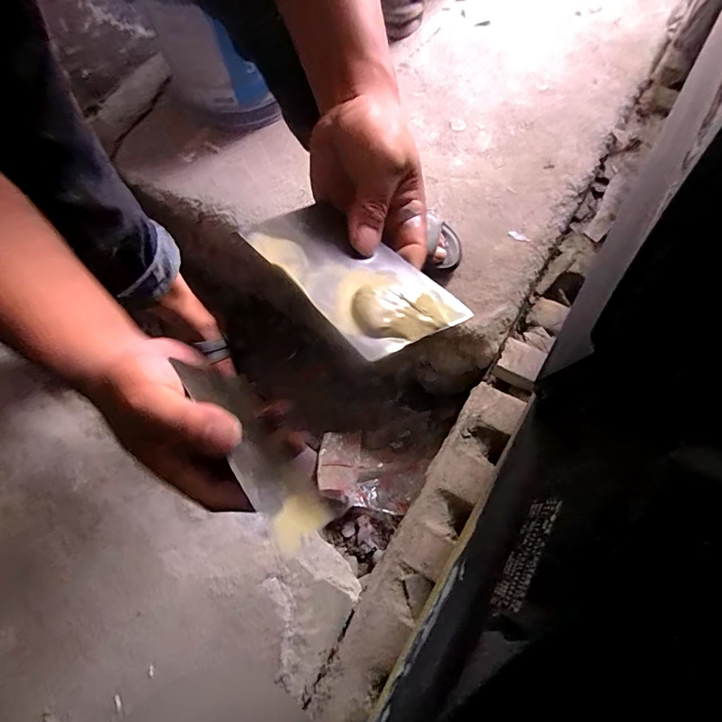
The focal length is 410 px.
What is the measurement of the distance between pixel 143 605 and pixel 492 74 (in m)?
1.214

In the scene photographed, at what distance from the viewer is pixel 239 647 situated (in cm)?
52.9

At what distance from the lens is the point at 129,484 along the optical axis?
24.39 inches

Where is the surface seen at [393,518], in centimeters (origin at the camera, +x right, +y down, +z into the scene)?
(5.9, 28.9, 75.8)

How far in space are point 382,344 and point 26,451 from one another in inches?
26.89

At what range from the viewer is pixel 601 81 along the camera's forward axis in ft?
2.976

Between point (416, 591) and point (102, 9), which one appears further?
point (102, 9)

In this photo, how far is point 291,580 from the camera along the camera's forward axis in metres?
0.579

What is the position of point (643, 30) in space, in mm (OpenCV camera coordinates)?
(677, -793, 992)

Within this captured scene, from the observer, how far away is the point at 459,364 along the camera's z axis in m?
0.743

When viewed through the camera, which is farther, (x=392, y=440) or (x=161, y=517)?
(x=392, y=440)

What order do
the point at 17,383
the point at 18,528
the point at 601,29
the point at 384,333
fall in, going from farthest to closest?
1. the point at 601,29
2. the point at 17,383
3. the point at 18,528
4. the point at 384,333

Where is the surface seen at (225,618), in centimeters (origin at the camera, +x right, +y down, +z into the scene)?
(-17.7, 33.6, 53.9)

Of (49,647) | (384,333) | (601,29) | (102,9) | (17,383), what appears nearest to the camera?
(384,333)

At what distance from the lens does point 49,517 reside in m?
0.580

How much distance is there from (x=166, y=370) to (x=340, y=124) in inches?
7.56

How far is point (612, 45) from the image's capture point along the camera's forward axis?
38.60 inches

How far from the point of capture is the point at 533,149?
32.99 inches

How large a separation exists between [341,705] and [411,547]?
8.24 inches

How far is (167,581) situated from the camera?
55.0cm

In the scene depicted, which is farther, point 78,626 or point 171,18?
point 171,18

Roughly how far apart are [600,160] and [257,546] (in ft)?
3.199

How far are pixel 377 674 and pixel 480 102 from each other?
1.063 m
